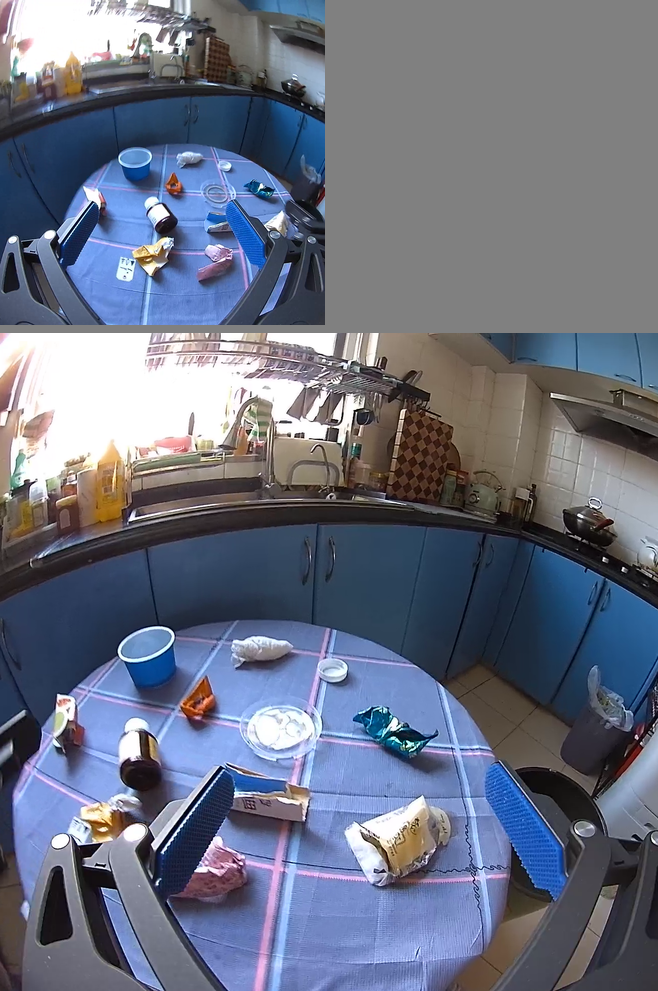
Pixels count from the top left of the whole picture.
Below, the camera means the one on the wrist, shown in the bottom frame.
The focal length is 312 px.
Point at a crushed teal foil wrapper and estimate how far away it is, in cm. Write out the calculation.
Pixel: (393, 731)
Edges: (356, 714), (424, 747)
Size in the image = sqrt((424 - 356)^2 + (747 - 714)^2) = 76 px
Real size: about 8.1 cm
Depth = focal length * real size / size in the image = 312 * 8.1 / 76 = 33.3 cm
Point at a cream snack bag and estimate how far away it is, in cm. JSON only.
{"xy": [398, 840], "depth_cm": 21.7}
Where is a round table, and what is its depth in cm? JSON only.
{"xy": [309, 916], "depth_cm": 18.1}
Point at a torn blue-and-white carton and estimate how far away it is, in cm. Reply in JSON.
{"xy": [266, 796], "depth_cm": 23.7}
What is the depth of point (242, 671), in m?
0.41
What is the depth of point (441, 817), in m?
0.26
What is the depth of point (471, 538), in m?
1.01
